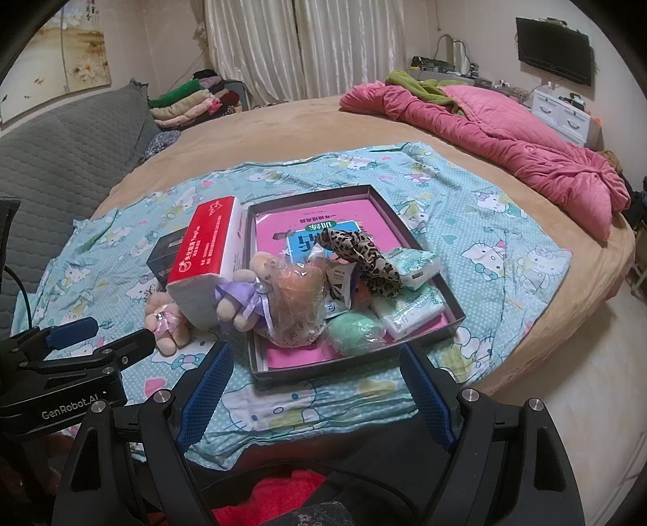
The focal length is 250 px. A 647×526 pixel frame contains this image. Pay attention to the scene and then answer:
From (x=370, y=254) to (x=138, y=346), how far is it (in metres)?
0.206

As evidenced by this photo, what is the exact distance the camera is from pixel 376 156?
0.607 meters

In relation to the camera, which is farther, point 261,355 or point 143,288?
point 143,288

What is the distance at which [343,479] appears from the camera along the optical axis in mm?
192

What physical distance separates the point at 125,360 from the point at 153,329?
0.612ft

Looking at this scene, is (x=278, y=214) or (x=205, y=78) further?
(x=205, y=78)

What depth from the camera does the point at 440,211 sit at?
0.404 metres

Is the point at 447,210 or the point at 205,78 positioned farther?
the point at 205,78

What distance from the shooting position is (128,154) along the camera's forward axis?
98.2 centimetres

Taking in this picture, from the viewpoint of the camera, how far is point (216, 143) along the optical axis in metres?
0.908

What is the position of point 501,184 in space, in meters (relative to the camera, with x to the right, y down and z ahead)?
(0.463, -0.235, 0.476)

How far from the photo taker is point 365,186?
0.432 meters

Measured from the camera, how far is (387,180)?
0.505 m

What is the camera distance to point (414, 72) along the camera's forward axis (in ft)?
6.920

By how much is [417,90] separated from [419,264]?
102.4 cm

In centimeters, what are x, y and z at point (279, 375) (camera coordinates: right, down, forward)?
(-3.7, 9.3, 22.2)

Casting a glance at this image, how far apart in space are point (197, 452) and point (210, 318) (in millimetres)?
166
